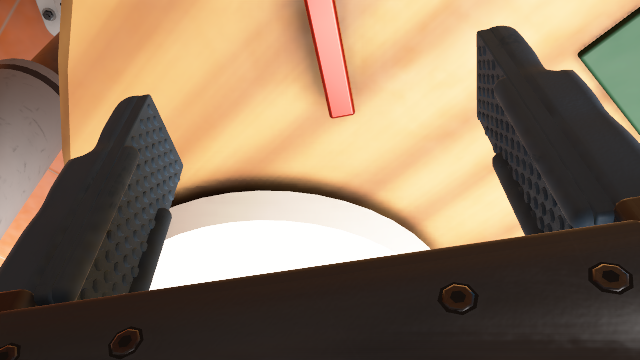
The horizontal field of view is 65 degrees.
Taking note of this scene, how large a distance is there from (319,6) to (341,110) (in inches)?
2.21

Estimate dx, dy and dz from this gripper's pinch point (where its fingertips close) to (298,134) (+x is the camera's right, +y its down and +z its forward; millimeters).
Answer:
(-12, -4, 146)

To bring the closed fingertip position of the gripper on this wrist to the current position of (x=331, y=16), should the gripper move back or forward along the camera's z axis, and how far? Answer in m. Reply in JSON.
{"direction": "forward", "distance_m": 0.080}

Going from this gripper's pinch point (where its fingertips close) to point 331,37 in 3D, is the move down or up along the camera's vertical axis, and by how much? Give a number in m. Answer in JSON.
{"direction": "up", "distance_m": 0.045}

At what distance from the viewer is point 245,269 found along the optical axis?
34.0cm

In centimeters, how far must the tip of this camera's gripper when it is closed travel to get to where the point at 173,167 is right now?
4.8

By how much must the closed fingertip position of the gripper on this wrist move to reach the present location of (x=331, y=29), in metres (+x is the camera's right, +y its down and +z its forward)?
(0.006, -0.048, 0.083)

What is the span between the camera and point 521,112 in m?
0.105

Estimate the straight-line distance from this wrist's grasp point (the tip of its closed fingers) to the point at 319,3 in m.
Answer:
0.095

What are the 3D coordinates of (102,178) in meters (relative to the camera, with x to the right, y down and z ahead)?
(-0.051, 0.000, 0.117)

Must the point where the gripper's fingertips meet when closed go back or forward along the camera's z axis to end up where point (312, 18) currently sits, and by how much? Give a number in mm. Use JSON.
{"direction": "forward", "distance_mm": 80}

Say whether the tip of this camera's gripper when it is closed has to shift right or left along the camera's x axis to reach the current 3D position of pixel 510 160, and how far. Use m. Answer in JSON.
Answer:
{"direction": "right", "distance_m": 0.048}

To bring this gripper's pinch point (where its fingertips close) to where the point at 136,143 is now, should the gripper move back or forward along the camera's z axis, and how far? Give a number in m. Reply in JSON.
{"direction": "back", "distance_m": 0.019}

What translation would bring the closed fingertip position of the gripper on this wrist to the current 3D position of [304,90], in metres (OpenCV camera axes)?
(-0.008, -0.027, 0.127)

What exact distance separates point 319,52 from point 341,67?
0.013m

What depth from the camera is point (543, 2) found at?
249mm

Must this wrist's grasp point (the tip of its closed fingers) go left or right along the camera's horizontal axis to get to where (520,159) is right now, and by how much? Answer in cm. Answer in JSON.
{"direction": "right", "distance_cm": 4.8}

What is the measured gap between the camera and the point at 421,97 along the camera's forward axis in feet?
0.927

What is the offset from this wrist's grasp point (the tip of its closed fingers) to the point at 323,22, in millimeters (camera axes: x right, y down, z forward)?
(3, -50, 81)
